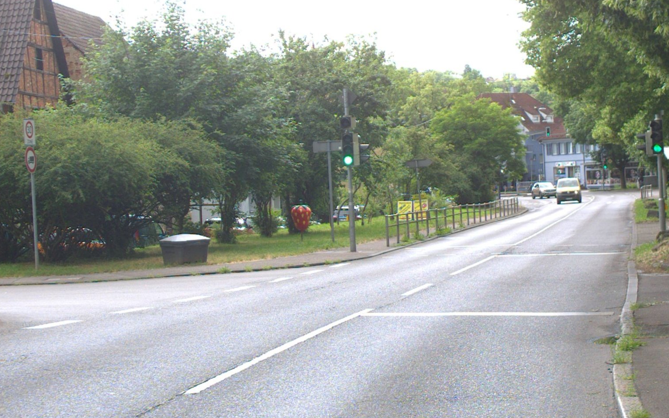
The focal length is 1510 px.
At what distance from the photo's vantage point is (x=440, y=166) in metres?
71.7

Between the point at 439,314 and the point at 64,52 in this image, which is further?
the point at 64,52

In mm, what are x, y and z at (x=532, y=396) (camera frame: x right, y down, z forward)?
(1544, 1451, 11742)

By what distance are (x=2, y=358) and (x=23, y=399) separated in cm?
339

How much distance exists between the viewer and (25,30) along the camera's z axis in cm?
5821

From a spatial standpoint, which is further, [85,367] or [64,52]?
[64,52]

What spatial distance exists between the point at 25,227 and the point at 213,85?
28.6ft

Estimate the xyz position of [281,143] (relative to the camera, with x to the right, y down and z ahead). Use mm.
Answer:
(-1552, -1921, 44473)

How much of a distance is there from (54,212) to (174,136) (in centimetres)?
507

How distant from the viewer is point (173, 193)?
40.3 metres

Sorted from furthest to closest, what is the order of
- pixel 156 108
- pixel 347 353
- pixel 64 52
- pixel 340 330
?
pixel 64 52 > pixel 156 108 > pixel 340 330 > pixel 347 353

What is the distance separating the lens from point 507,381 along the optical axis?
1278 cm

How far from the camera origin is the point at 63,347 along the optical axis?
16013mm

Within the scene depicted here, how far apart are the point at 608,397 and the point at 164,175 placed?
27311 millimetres

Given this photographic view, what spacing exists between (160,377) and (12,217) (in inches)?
974

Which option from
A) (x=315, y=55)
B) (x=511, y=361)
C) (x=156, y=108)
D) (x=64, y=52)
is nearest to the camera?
(x=511, y=361)

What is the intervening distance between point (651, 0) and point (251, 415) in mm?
6479

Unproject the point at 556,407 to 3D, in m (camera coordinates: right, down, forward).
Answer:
(1.64, 1.45, 11.11)

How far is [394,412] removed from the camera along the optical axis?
35.6 ft

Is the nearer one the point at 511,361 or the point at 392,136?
the point at 511,361

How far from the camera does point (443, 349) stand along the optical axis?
15648mm

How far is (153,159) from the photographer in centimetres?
3643

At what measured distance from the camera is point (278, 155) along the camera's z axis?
1773 inches
